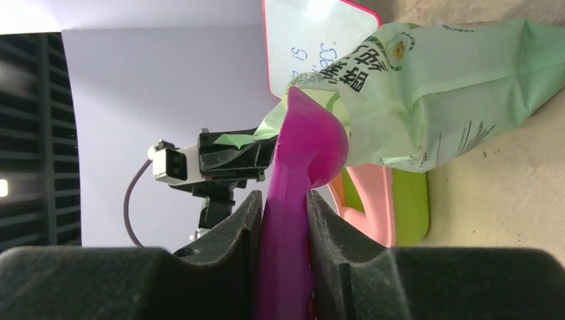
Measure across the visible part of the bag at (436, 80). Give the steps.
Real size ≈ 13.6 cm
Endpoints: (408, 24), (470, 149)
Size in the image = √((470 − 408)² + (149 − 24)²) = 140 px
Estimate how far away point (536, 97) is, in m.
0.246
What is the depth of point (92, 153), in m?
0.962
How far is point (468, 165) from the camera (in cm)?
37.9
